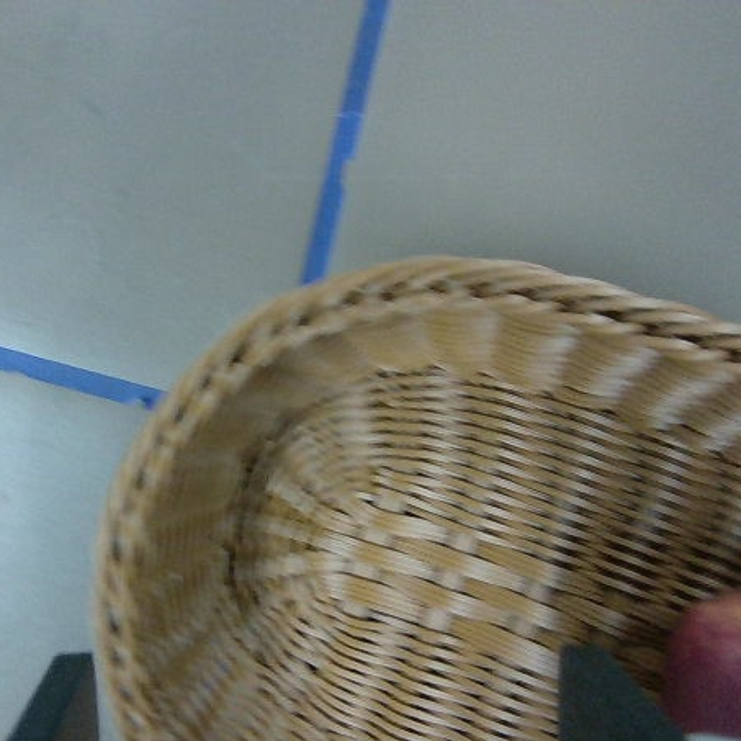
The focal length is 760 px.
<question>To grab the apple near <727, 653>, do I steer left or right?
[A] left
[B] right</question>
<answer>B</answer>
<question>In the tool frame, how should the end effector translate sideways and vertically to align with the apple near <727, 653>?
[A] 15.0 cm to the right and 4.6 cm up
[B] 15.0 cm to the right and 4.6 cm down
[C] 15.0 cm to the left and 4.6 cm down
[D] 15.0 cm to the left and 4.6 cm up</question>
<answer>B</answer>
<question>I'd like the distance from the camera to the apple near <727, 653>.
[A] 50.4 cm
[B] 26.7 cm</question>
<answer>B</answer>
